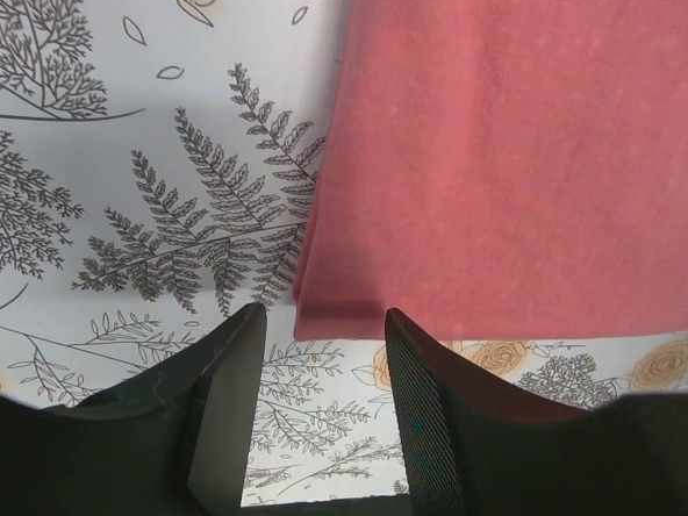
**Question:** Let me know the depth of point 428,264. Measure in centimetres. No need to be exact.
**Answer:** Point 428,264 has a depth from the camera of 15 centimetres.

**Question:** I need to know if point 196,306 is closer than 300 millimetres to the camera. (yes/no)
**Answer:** Yes

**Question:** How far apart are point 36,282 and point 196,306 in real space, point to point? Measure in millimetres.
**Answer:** A string stretched from point 36,282 to point 196,306 would measure 51 millimetres.

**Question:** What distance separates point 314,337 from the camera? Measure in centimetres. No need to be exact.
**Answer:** In camera coordinates, point 314,337 has a depth of 17 centimetres.

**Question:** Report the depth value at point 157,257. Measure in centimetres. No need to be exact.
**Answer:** In camera coordinates, point 157,257 has a depth of 15 centimetres.

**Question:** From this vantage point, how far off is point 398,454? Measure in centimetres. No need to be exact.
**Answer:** Point 398,454 lies at roughly 24 centimetres from the camera.

